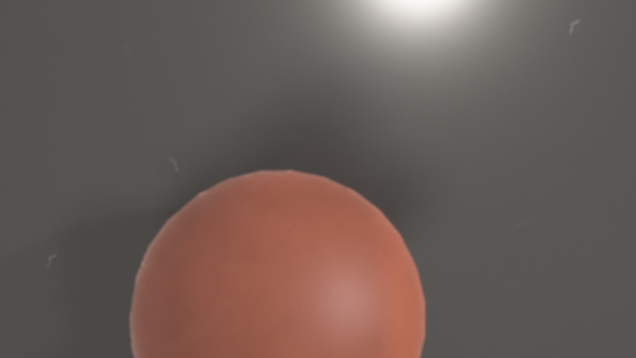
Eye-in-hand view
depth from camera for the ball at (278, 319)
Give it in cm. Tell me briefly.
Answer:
12.7 cm or so.
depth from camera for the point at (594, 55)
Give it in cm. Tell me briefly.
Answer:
18.1 cm or so.
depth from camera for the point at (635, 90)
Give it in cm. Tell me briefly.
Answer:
18.2 cm or so.
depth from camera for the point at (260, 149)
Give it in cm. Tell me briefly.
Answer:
18.8 cm or so.
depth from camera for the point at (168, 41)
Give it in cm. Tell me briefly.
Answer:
18.5 cm or so.
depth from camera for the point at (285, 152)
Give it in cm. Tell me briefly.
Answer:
18.8 cm or so.
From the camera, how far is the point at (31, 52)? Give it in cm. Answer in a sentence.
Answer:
I'd say 18.6 cm.
